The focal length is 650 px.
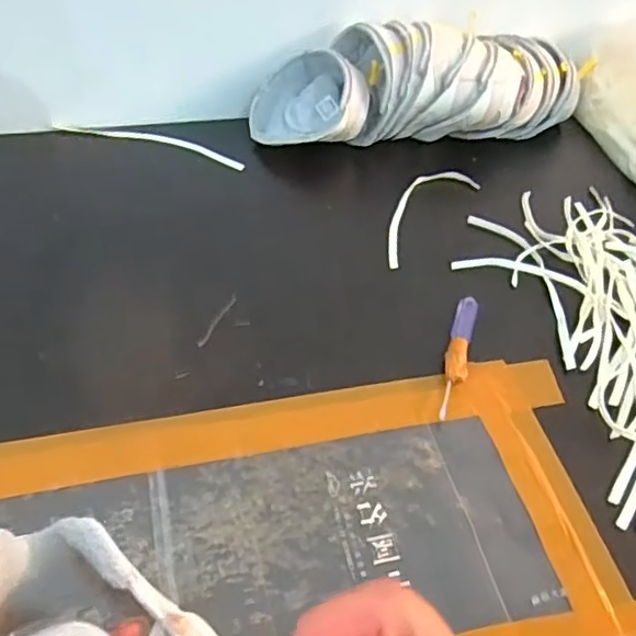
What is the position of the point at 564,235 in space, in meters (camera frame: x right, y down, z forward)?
(0.232, -0.078, 0.609)

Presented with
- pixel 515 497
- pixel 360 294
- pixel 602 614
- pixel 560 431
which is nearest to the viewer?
pixel 602 614

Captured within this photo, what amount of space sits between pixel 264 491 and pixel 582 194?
476 mm

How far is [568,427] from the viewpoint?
1.555ft

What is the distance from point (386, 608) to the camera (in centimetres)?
22.6

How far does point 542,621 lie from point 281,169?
48.6cm

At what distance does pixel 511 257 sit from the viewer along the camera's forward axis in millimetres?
599

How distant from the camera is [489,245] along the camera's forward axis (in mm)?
610

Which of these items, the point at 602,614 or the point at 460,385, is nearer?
the point at 602,614

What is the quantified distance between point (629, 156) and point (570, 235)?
0.183 meters

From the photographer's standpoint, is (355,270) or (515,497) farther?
(355,270)

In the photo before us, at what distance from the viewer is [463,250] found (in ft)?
1.970

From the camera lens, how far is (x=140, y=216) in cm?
61.1

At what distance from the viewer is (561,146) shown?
75.3 centimetres

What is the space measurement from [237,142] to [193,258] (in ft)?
0.621

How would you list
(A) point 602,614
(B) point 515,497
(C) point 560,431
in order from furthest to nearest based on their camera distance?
(C) point 560,431 > (B) point 515,497 > (A) point 602,614

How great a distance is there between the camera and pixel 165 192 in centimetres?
63.9

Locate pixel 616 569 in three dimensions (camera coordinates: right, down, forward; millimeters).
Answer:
(187, 157, 400)

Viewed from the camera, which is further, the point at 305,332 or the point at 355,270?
the point at 355,270

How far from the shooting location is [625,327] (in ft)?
1.759

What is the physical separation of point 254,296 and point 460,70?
1.062ft

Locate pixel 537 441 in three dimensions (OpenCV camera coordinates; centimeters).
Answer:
(15.7, 8.8, 45.9)

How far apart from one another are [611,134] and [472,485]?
1.641ft
